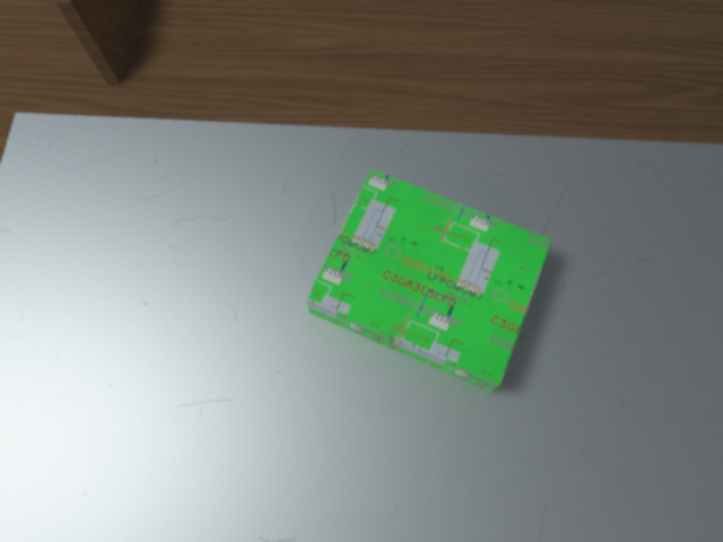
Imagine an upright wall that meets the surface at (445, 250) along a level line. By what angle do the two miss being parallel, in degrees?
90

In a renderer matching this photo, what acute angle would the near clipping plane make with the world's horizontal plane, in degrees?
20

